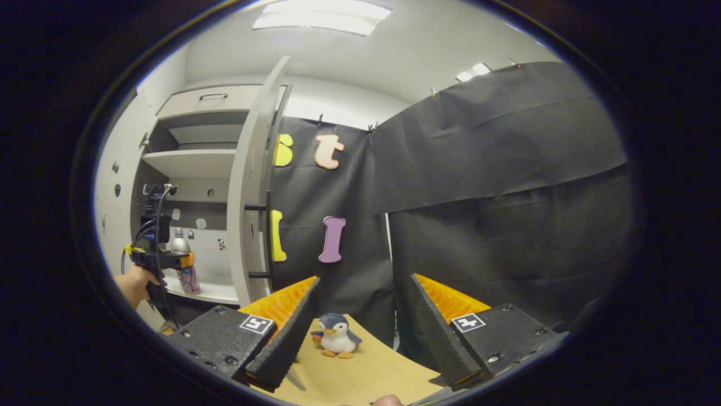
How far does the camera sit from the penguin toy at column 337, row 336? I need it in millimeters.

approx. 448 mm

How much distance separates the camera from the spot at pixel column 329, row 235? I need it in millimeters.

approx. 943 mm

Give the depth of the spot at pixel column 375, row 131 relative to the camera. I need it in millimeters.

approx. 1149 mm

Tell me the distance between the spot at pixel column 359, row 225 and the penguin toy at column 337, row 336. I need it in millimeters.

approx. 700 mm

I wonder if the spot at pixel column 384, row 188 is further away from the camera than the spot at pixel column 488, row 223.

yes

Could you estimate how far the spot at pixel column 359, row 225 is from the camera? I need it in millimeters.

approx. 1041 mm

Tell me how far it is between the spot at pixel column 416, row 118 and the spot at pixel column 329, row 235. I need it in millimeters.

approx. 871 mm

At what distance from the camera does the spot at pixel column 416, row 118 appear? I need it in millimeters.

approx. 845 mm

